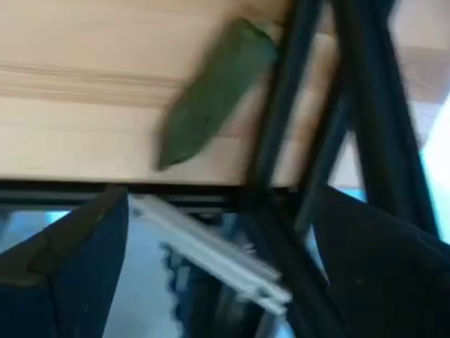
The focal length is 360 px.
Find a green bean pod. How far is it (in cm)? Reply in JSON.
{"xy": [213, 94], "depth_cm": 24.7}
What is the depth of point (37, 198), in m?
0.279
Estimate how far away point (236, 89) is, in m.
0.245
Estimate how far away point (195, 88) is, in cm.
25.0
